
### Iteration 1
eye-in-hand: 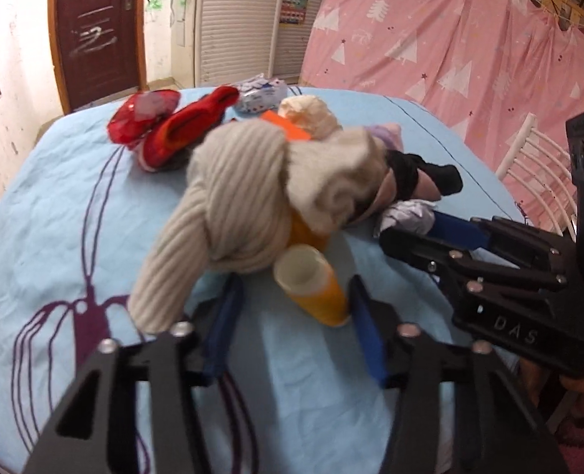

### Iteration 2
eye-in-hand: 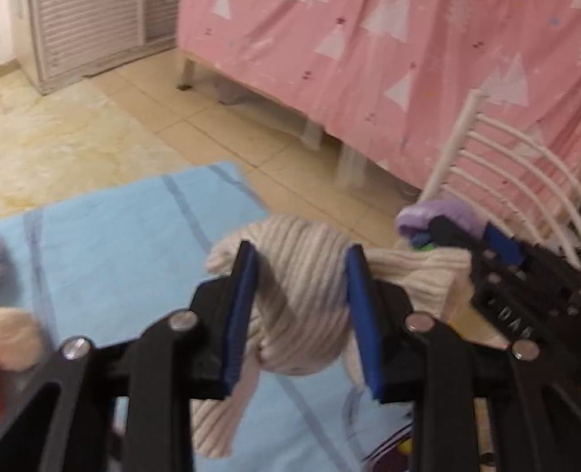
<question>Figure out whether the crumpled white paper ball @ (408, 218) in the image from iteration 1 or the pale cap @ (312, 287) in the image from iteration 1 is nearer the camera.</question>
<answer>The pale cap, by the look of it.</answer>
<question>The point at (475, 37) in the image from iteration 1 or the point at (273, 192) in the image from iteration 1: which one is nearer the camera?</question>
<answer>The point at (273, 192) in the image from iteration 1 is in front.</answer>
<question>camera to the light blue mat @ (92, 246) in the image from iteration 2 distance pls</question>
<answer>Roughly 30.9 cm.</answer>
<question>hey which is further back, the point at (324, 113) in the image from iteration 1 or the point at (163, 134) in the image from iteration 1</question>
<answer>The point at (324, 113) in the image from iteration 1 is further.</answer>
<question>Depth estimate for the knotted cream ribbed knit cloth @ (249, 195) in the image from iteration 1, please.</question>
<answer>The camera is 9.3 cm from the knotted cream ribbed knit cloth @ (249, 195) in the image from iteration 1.</answer>
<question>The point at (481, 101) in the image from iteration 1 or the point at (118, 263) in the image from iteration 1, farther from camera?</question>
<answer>I'd go with the point at (481, 101) in the image from iteration 1.</answer>
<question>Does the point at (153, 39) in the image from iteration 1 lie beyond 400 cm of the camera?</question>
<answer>No</answer>
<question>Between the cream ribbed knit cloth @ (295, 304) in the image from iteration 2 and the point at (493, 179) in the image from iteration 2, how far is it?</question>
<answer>I'd say 123.2 cm.</answer>
